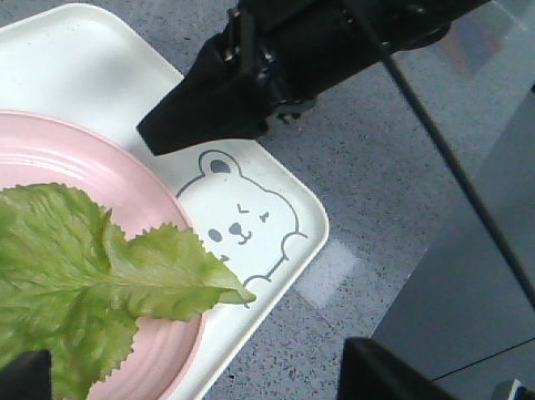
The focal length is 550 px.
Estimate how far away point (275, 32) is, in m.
0.264
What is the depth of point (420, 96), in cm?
57.7
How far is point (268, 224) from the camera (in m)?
0.394
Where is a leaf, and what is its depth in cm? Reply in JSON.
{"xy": [41, 272], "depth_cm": 28.6}
